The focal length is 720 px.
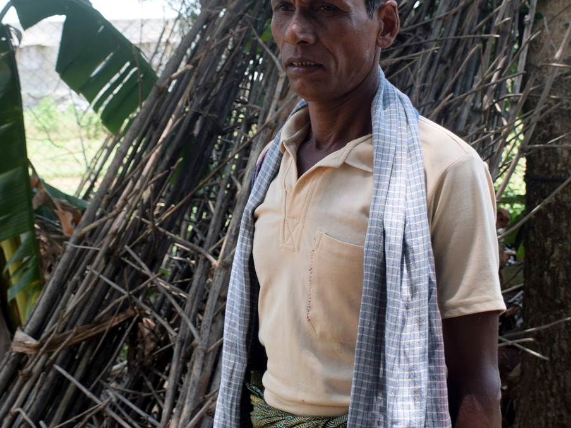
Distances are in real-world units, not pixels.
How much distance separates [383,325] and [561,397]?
1.78 metres

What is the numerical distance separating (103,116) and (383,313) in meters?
2.69

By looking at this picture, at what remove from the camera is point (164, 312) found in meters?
2.45

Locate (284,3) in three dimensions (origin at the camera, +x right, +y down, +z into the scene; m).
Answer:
(0.00, -0.35, 1.22)

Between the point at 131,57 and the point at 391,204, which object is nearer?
the point at 391,204

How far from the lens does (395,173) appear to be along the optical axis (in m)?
1.10

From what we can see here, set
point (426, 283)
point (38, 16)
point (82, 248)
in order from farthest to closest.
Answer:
point (38, 16)
point (82, 248)
point (426, 283)

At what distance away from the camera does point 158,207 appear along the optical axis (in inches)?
102

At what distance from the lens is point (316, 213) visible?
1213 mm

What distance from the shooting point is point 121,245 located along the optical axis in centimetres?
242

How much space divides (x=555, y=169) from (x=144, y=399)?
164cm

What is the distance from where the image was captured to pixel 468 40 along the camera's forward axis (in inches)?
102

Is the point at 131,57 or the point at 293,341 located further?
the point at 131,57

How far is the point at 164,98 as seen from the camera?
104 inches

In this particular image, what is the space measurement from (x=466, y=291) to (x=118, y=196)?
165cm

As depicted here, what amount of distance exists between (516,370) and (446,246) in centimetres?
219

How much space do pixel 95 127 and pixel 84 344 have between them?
274 cm

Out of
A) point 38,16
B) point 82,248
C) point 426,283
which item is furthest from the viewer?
point 38,16

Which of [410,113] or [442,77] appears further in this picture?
[442,77]

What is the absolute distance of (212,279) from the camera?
208 cm

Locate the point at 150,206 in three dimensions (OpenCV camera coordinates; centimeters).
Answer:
(-45, -3, 243)

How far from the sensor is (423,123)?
1214 millimetres

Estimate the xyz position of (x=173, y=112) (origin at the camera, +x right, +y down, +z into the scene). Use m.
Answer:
(-0.40, -0.36, 2.57)
